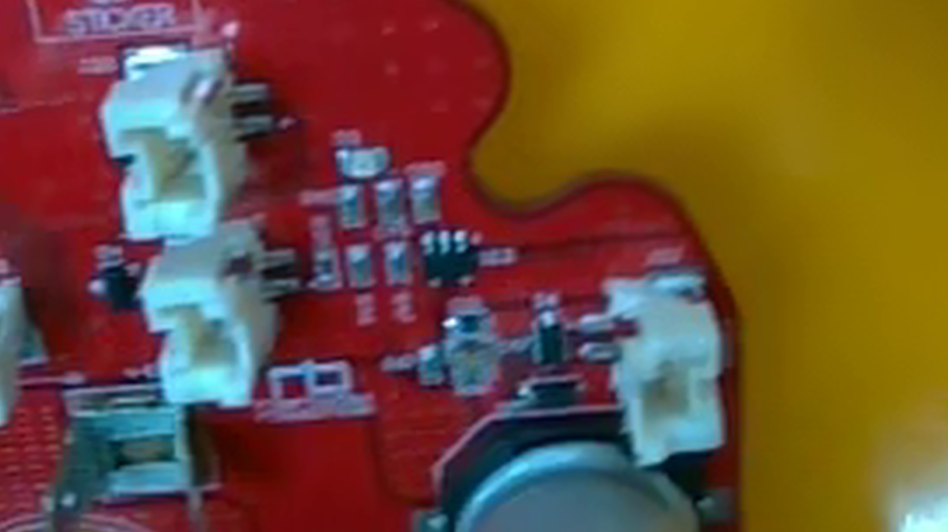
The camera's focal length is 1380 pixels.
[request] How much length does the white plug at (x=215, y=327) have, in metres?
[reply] 0.01 m
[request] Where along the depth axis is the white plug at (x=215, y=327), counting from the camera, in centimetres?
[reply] 9 cm
